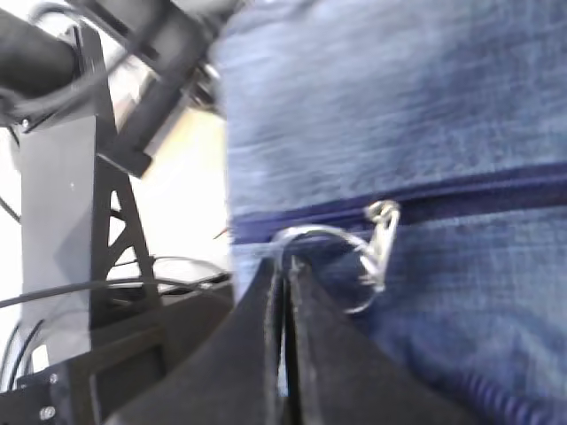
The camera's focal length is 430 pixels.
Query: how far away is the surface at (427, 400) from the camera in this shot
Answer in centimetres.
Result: 6.0 centimetres.
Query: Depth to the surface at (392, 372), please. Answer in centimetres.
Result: 6.9 centimetres.
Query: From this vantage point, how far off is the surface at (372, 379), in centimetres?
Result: 6.6 centimetres.
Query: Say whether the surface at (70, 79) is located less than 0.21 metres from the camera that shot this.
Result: No.
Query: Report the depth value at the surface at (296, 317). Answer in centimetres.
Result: 8.8 centimetres.
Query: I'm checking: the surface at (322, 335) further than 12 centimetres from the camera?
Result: No.
